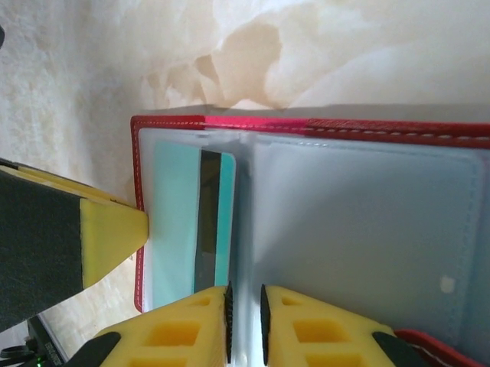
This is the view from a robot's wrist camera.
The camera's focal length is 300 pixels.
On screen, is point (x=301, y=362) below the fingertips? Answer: Yes.
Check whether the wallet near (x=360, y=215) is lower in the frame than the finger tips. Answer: No.
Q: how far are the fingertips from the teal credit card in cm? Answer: Approximately 3.9 centimetres.
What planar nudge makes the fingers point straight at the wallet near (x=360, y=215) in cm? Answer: Right 2.8 centimetres, then up 3.3 centimetres.
